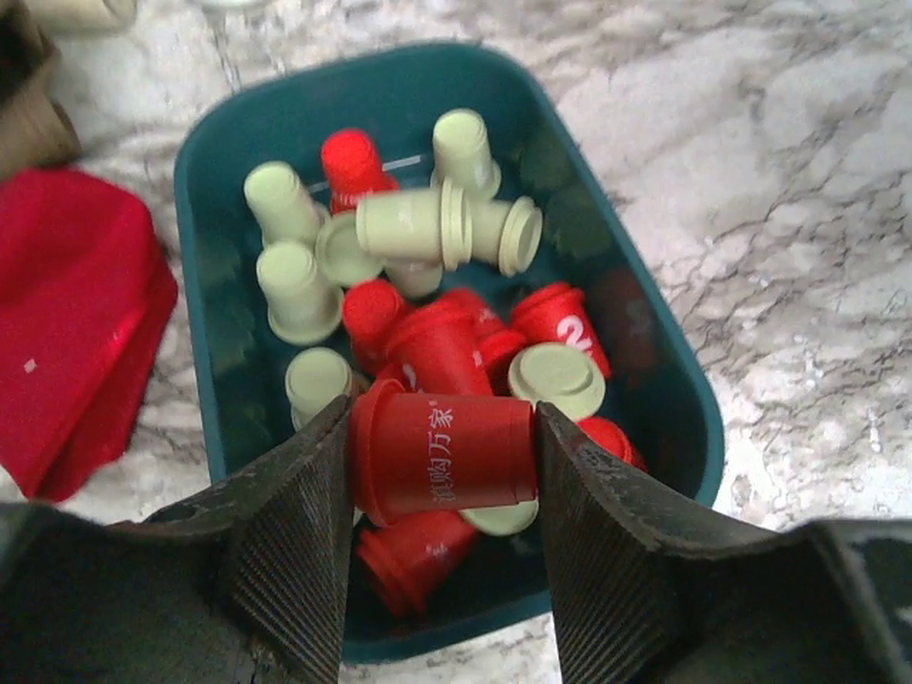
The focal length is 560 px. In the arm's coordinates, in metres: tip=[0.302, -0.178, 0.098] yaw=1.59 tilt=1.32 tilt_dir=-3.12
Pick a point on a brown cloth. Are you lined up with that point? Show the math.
Brown cloth: at (36, 128)
Spot straight below the gripper: (432, 411)
Error right in the picture ≈ -0.196 m
Error up in the picture ≈ 0.161 m
Picture right, in the arm's axes = (cos(yaw), sin(yaw)) = (cos(1.59), sin(1.59)) = (-0.019, 1.000)
Picture up, in the arm's axes = (-sin(yaw), cos(yaw)) = (-1.000, -0.019)
Move = error right × picture right + error up × picture up = -0.196 × (-0.019, 1.000) + 0.161 × (-1.000, -0.019) = (-0.157, -0.199) m
Goal = tip + move = (0.302, -0.178) + (-0.157, -0.199) = (0.145, -0.377) m
Length of the move = √((-0.157)² + (-0.199)²) = 0.253 m
Lined up (within 0.02 m)? 0.253 ≥ 0.02, so no
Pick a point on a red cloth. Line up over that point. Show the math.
Red cloth: at (87, 281)
Spot straight below the gripper: (432, 411)
Error right in the picture ≈ -0.173 m
Error up in the picture ≈ 0.095 m
Picture right, in the arm's axes = (cos(yaw), sin(yaw)) = (cos(1.59), sin(1.59)) = (-0.019, 1.000)
Picture up, in the arm's axes = (-sin(yaw), cos(yaw)) = (-1.000, -0.019)
Move = error right × picture right + error up × picture up = -0.173 × (-0.019, 1.000) + 0.095 × (-1.000, -0.019) = (-0.092, -0.175) m
Goal = tip + move = (0.302, -0.178) + (-0.092, -0.175) = (0.210, -0.353) m
Length of the move = √((-0.092)² + (-0.175)²) = 0.198 m
Lined up before the move (within 0.02 m)? 0.198 ≥ 0.02, so no
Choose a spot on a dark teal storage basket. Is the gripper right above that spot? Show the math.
Dark teal storage basket: at (391, 93)
Spot straight below the gripper: (432, 411)
Error right in the picture ≈ -0.026 m
Error up in the picture ≈ 0.180 m
Picture right, in the arm's axes = (cos(yaw), sin(yaw)) = (cos(1.59), sin(1.59)) = (-0.019, 1.000)
Picture up, in the arm's axes = (-sin(yaw), cos(yaw)) = (-1.000, -0.019)
Move = error right × picture right + error up × picture up = -0.026 × (-0.019, 1.000) + 0.180 × (-1.000, -0.019) = (-0.180, -0.029) m
Goal = tip + move = (0.302, -0.178) + (-0.180, -0.029) = (0.122, -0.207) m
Length of the move = √((-0.180)² + (-0.029)²) = 0.182 m
Lined up (within 0.02 m)? 0.182 ≥ 0.02, so no
